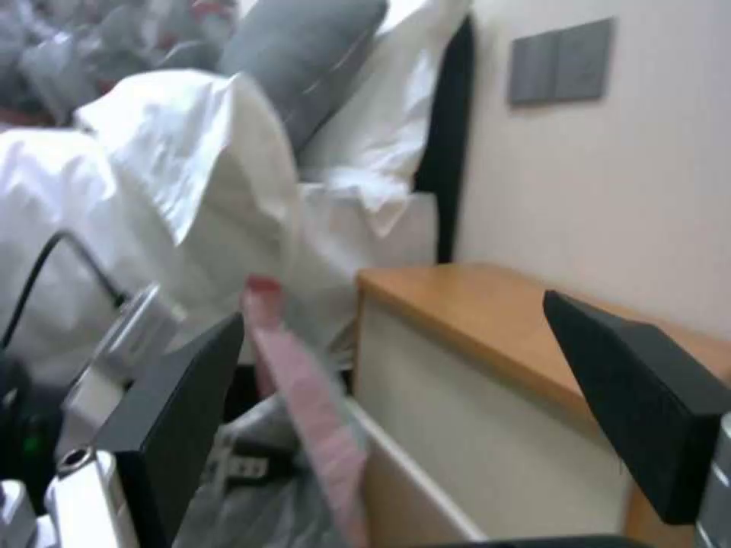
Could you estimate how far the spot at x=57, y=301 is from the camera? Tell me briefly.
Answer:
Close to 16.2 inches.
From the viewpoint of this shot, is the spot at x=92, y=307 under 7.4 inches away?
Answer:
No
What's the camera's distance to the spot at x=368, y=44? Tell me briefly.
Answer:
27.2 inches or so.
